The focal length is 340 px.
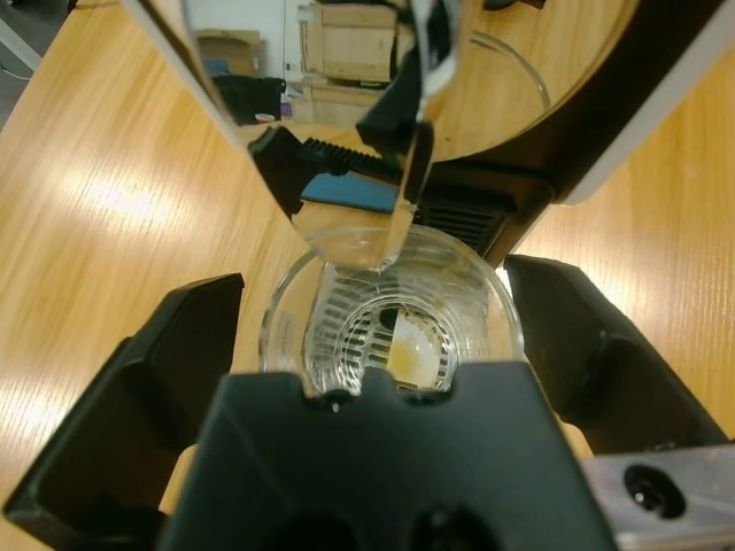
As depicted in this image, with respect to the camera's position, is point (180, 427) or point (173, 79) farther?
point (173, 79)

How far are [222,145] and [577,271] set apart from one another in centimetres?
24.6

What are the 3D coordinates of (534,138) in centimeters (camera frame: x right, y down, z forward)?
(3.4, -3.4, 7.2)

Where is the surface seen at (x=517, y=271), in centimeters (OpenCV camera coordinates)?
(4.7, -0.9, 11.1)

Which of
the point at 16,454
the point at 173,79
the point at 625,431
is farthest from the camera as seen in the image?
the point at 173,79

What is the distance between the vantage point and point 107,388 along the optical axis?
0.215 feet

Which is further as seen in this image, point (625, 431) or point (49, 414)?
point (49, 414)

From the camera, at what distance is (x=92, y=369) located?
214 millimetres

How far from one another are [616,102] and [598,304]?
4.3 cm

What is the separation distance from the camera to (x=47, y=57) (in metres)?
0.287

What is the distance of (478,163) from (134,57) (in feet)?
1.100

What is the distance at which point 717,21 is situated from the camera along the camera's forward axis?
0.042 meters

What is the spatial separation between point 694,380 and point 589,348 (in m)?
0.160

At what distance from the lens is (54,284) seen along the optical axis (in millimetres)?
232

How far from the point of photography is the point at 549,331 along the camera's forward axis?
0.094 meters

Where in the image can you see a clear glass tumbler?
(391, 327)

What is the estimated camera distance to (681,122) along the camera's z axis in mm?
213

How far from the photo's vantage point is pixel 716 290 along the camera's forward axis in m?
0.187
